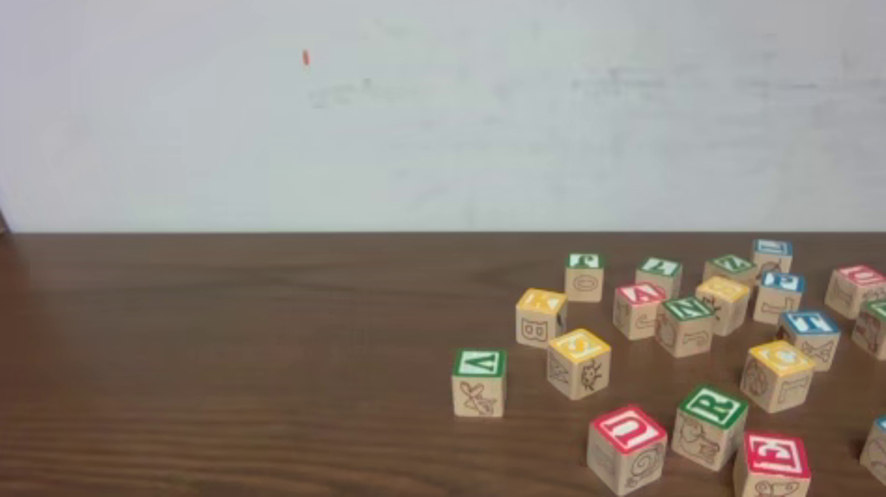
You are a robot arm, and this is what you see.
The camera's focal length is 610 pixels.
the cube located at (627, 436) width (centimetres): 4
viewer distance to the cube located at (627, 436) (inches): 12
